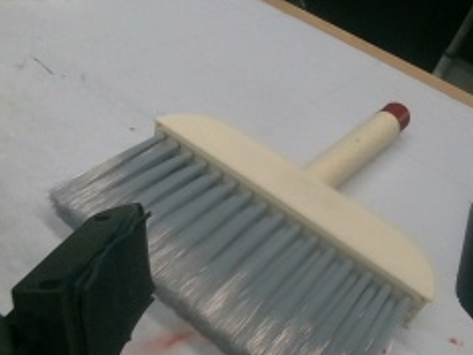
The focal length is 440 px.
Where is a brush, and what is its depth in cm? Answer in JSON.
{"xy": [289, 272], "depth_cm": 18.8}
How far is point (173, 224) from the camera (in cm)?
19.1
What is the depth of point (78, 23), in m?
0.333
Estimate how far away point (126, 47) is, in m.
0.326
